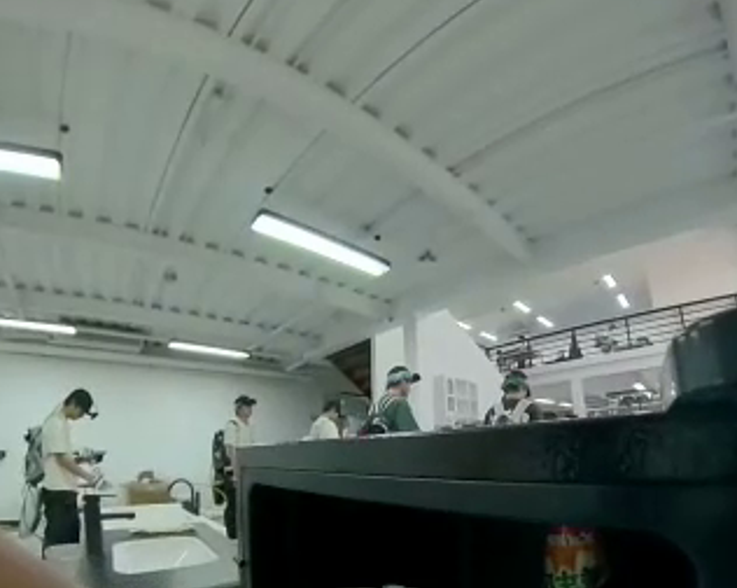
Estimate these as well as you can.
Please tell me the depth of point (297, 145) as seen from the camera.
9.4 feet

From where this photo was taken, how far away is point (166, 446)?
17.6 feet

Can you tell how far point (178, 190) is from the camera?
10.4 feet

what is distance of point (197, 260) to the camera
13.1 feet

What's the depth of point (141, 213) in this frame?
11.1 feet

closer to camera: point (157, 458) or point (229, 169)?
point (229, 169)

